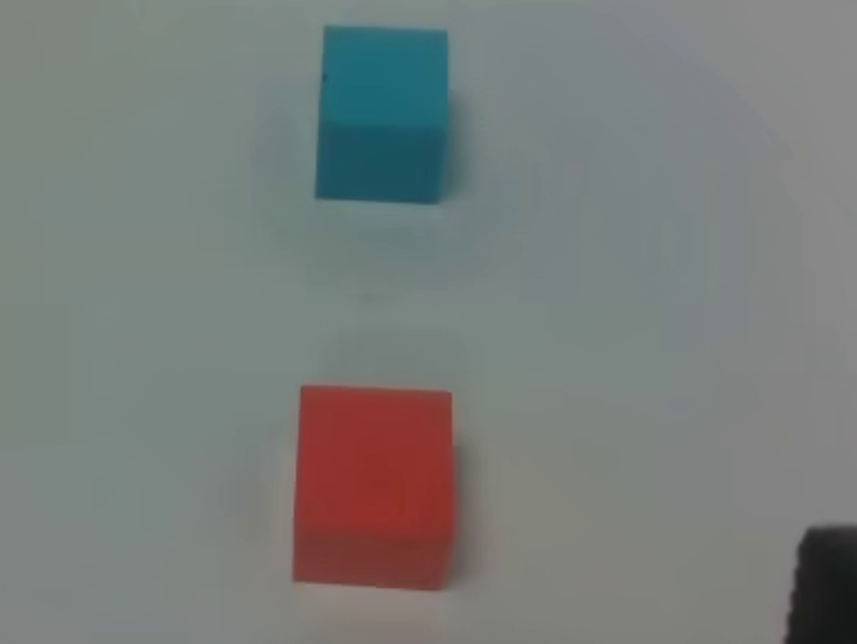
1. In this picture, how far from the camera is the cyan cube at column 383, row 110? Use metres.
Around 0.415 metres.
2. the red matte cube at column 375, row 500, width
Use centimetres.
Around 4.0 centimetres.
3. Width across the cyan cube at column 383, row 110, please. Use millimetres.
Around 39 millimetres.
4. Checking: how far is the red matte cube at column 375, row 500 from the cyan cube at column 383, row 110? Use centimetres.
Around 12.9 centimetres.
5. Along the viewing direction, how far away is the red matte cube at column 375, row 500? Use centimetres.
Around 34.3 centimetres.
